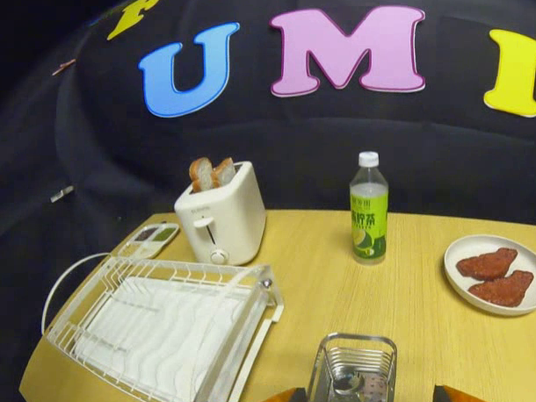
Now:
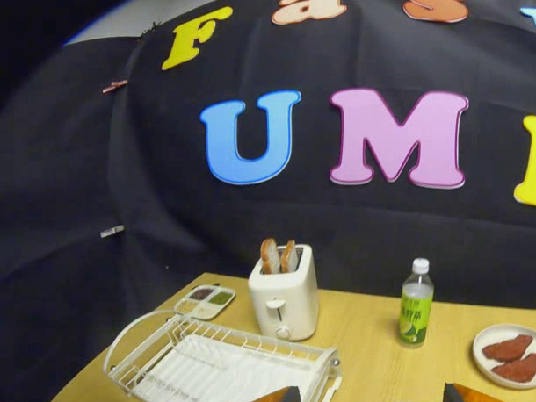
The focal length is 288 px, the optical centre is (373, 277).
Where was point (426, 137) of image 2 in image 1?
[378, 45]
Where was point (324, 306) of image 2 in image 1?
[271, 227]
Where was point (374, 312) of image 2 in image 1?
[327, 227]
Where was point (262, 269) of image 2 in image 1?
[192, 190]
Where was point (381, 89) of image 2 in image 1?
[326, 7]
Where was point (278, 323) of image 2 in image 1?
[211, 246]
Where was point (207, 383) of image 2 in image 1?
[139, 329]
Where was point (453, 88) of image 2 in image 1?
[407, 2]
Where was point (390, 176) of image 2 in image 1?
[338, 84]
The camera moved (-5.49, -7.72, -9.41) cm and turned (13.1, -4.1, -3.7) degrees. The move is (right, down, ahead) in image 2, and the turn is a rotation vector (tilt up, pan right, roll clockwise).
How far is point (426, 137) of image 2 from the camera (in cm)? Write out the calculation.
Match in image 1: (378, 45)
Lens distortion: too large to triangulate
Depth by eye: about 63.9 cm
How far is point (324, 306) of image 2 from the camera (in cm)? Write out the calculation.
Match in image 1: (271, 227)
Lens distortion: too large to triangulate
Depth by eye: about 73.9 cm
